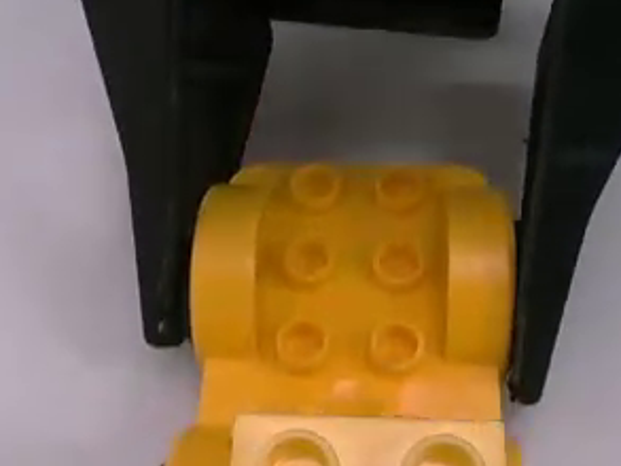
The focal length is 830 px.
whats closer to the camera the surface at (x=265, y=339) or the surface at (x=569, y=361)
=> the surface at (x=265, y=339)
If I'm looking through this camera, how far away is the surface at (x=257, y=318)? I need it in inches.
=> 5.1in
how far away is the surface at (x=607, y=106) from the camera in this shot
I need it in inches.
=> 4.7in
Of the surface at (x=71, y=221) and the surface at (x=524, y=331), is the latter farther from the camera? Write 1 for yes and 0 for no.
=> 0
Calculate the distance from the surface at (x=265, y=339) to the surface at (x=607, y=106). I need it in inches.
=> 2.4in
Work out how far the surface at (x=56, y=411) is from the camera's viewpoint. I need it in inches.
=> 6.4in
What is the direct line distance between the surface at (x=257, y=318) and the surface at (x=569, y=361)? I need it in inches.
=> 2.7in
